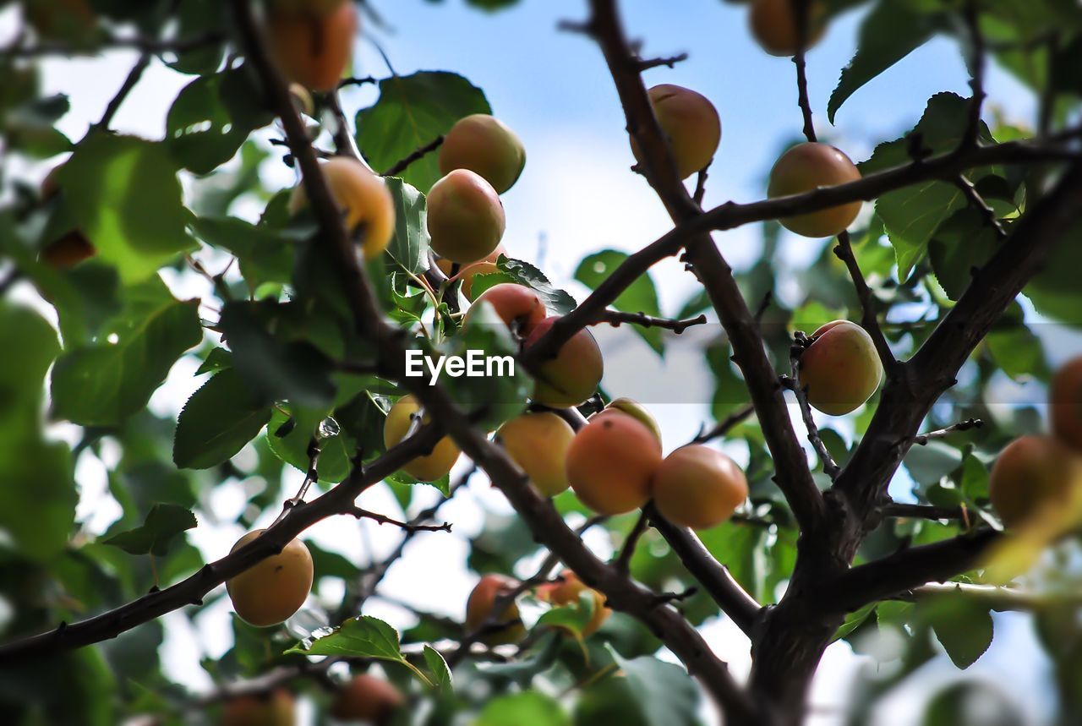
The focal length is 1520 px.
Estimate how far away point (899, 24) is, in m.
0.49
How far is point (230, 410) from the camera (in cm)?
67.0
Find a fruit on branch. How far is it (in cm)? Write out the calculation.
Position in the image: (356, 203)
Opposite edges: (319, 166), (390, 236)
Size in the image = sqrt((390 - 319)**2 + (236 - 166)**2) = 100 px
Real size ~ 3.6 cm
Distance = focal length * real size / size in the image = 1520 * 3.6 / 100 = 54.7 cm
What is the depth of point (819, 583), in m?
0.64
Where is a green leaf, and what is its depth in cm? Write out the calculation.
Position in the image: (922, 197)
Opposite edges: (898, 277), (950, 93)
Size in the image = sqrt((950 - 898)**2 + (277 - 93)**2) = 191 px
Real size ~ 8.8 cm
Distance = focal length * real size / size in the image = 1520 * 8.8 / 191 = 70.0 cm
